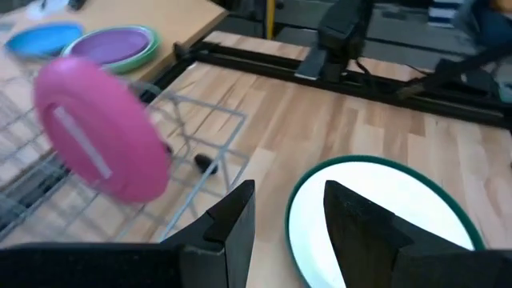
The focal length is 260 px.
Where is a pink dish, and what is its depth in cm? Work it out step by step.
Position in the image: (104, 132)
Edges: (60, 58), (141, 202)
Span in pixels = √((141 - 60)² + (202 - 58)²) = 165 px
True span ≈ 18.0 cm
Depth = focal length × true span / span in pixels = 260 × 18.0 / 165 = 28.4 cm
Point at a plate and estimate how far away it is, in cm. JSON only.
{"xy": [400, 192], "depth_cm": 39.6}
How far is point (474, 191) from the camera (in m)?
0.413
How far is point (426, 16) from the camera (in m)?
2.400
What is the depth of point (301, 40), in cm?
218.0
